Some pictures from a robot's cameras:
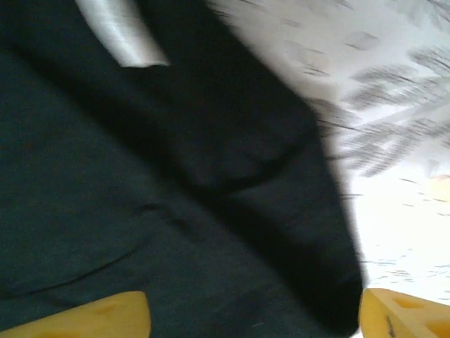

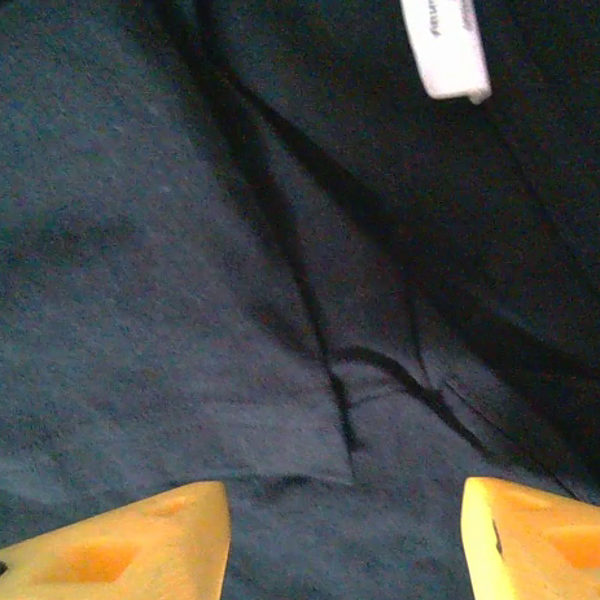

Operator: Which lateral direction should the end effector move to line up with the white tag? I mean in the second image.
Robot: right
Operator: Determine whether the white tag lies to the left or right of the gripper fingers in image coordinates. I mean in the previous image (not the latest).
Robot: left
